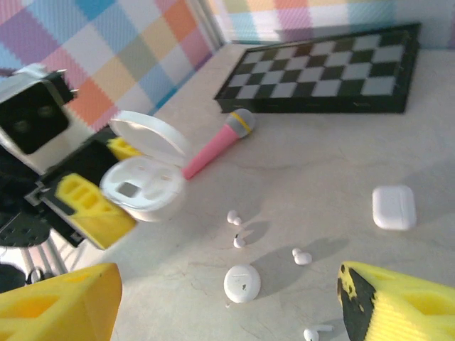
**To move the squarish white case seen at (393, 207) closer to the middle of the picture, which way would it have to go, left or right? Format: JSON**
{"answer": "left"}

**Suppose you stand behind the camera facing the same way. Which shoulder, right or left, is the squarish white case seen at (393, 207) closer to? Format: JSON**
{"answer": "right"}

